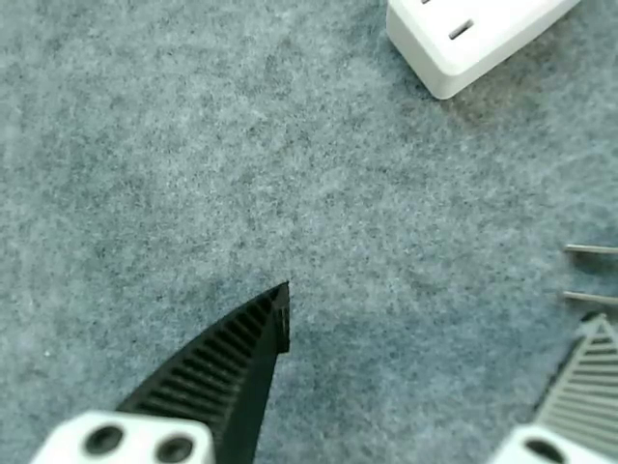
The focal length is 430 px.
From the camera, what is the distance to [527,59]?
0.403 feet

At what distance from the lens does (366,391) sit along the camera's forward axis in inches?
5.05

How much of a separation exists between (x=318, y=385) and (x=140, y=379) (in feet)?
0.194

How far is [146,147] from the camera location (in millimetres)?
146

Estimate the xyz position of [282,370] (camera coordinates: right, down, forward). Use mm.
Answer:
(-8, 43, 135)

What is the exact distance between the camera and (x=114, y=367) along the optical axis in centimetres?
14.5

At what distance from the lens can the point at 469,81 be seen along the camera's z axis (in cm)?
11.8

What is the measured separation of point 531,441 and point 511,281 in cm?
6.3

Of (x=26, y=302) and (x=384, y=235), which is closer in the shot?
(x=384, y=235)

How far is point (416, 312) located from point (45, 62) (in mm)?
155

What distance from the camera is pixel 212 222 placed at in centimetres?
14.0

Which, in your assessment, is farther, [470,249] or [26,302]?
[26,302]

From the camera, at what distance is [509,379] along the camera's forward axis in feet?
0.390

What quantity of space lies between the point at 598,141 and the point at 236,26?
0.369ft

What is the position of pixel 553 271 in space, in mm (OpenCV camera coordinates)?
(67, 11, 119)

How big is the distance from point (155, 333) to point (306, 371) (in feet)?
0.168

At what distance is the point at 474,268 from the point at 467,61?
5.5 centimetres

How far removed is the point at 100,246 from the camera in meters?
0.148

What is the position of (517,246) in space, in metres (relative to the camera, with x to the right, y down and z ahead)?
(0.058, 0.004, 0.121)

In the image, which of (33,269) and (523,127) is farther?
(33,269)

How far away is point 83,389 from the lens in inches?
5.82
